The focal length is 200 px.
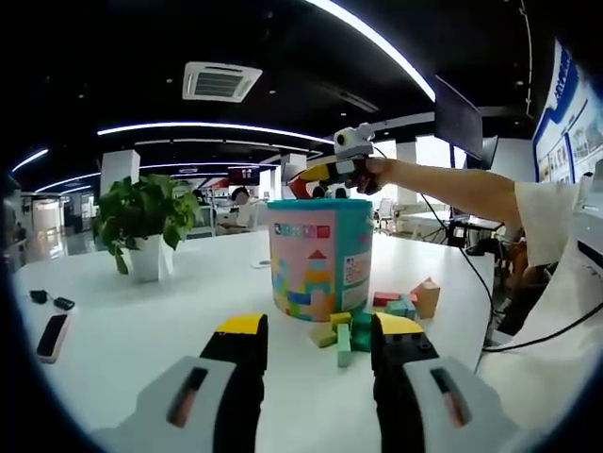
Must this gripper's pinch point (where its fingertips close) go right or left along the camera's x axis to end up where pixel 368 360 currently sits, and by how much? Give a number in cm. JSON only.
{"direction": "right", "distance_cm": 7.6}

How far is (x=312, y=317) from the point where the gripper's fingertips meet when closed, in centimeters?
21.4

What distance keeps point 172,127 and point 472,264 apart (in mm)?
5448

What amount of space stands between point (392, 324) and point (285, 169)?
3.670 m

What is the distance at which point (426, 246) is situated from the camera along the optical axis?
2.625 feet

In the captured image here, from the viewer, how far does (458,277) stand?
0.440m

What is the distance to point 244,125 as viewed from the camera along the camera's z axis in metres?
3.595

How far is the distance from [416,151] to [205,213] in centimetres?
494.6

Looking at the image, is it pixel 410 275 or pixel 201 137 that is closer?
pixel 410 275

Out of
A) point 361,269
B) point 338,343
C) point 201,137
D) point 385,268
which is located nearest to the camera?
point 338,343

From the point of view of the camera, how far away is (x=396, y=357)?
66mm

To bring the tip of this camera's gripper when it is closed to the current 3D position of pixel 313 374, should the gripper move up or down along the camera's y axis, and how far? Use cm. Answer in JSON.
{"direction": "down", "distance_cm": 12.7}

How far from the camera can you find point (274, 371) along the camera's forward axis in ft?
0.657

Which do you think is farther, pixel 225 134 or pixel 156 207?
pixel 225 134

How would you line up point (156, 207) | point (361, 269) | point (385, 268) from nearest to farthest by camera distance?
1. point (361, 269)
2. point (156, 207)
3. point (385, 268)

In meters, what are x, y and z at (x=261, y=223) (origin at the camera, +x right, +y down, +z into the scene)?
(-0.749, -0.092, 2.777)

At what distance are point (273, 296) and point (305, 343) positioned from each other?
0.484ft

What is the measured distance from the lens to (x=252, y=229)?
8.740 feet

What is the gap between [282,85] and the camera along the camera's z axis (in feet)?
8.724

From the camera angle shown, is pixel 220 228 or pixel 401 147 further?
pixel 401 147

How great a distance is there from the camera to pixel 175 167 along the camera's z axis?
5361 mm

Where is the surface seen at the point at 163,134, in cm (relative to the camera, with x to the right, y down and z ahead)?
(-378.7, -239.2, 349.9)

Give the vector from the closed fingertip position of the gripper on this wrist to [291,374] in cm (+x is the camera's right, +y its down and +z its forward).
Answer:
(-2.5, 12.8, 7.3)

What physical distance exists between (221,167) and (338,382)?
7.125 m

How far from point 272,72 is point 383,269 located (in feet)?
10.130

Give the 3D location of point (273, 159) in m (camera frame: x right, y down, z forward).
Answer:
(-1.360, -2.387, 6.354)

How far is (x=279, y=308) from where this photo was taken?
35.4 centimetres
